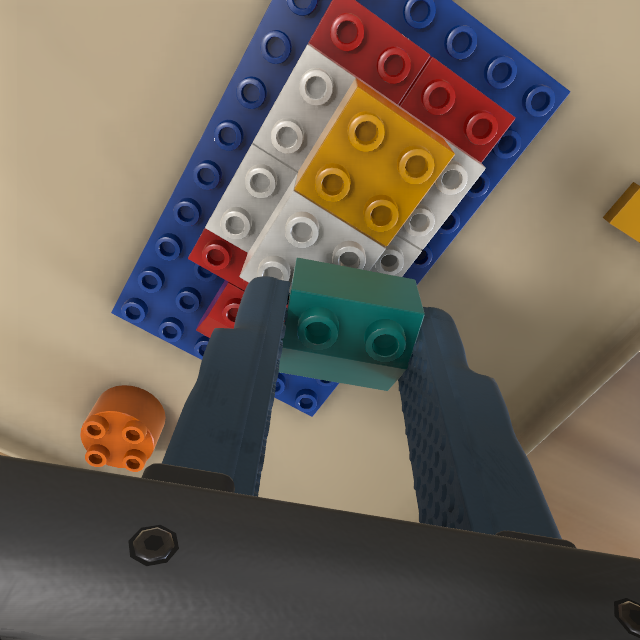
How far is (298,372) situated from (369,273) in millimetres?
33

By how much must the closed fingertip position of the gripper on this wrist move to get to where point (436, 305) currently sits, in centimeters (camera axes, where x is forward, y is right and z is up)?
(8.1, 4.0, 0.7)

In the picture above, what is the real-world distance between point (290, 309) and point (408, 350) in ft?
0.099

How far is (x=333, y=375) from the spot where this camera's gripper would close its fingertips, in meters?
0.014

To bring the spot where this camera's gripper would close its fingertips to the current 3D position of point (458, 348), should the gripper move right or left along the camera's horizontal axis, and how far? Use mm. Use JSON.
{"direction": "right", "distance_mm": 25}

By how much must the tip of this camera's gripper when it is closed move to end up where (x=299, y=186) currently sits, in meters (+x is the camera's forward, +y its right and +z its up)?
(0.007, -0.012, 0.038)

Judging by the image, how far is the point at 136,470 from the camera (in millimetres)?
250

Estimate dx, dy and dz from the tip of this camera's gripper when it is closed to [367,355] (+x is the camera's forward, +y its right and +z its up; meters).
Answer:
(-0.012, 0.005, -0.007)

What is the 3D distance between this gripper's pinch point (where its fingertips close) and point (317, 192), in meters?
0.037

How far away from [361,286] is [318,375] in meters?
0.029

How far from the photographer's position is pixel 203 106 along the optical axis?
199 mm

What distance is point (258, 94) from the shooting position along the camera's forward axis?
190mm

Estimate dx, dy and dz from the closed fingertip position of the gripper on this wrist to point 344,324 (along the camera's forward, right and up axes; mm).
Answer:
(-16, -1, 0)

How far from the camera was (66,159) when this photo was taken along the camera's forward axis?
0.209 metres

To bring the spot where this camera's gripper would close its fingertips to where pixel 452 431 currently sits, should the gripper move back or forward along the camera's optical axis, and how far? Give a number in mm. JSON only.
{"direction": "back", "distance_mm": 48}

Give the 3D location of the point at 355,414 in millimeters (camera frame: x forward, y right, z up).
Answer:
(261, 16, -43)

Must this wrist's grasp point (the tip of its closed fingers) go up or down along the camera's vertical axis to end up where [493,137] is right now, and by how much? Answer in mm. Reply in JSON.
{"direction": "up", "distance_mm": 56}

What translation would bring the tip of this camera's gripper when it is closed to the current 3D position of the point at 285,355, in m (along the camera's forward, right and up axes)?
(-0.008, -0.015, -0.007)

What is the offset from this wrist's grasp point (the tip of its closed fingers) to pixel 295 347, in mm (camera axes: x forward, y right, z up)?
(-13, -13, -5)

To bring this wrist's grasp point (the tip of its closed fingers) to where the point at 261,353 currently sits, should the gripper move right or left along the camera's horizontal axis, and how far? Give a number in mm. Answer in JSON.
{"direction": "left", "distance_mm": 18}
